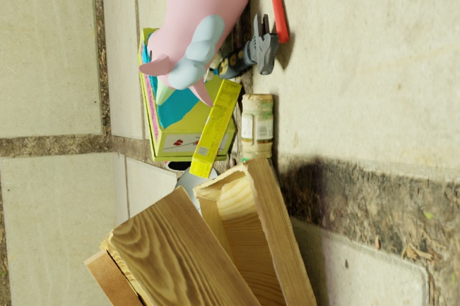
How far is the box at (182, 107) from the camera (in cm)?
102.2
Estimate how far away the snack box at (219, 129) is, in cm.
89.6
